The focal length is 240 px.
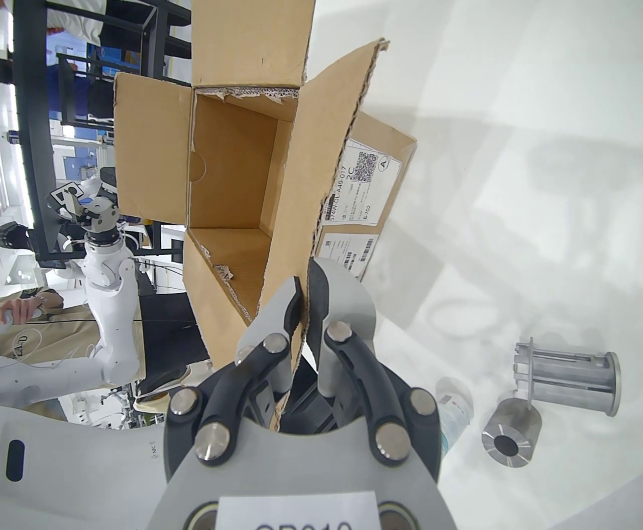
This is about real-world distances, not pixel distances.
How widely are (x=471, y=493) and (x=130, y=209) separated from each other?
25.24 inches

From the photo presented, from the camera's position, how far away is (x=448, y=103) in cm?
23.2

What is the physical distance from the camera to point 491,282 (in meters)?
0.23

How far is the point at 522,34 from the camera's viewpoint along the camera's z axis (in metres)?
0.17

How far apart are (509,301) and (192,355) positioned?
1061mm

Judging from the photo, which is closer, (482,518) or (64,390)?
(482,518)

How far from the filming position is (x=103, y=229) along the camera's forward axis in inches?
20.19

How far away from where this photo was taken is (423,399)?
0.230 feet

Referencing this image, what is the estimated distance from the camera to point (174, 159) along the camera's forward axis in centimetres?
39.7

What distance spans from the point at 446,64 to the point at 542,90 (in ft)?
0.32

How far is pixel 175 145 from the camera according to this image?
38.6cm

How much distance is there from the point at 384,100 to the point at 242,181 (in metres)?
0.29

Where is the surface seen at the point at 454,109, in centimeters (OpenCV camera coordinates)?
(14.2, -15.7, 22.8)

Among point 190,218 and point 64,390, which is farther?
point 64,390

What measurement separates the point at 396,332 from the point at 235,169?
38.9 centimetres

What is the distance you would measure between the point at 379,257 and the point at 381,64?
24.5 centimetres

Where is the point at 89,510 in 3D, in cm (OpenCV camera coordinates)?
(-35.1, 38.2, 34.2)

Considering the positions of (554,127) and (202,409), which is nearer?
(202,409)

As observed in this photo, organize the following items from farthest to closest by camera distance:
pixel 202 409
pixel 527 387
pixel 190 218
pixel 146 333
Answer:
pixel 146 333 > pixel 190 218 > pixel 527 387 > pixel 202 409

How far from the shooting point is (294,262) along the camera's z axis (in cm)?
14.9

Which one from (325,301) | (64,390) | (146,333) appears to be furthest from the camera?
(146,333)

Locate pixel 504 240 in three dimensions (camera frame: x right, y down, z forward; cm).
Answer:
(17.4, -2.4, 21.2)

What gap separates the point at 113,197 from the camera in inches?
19.75
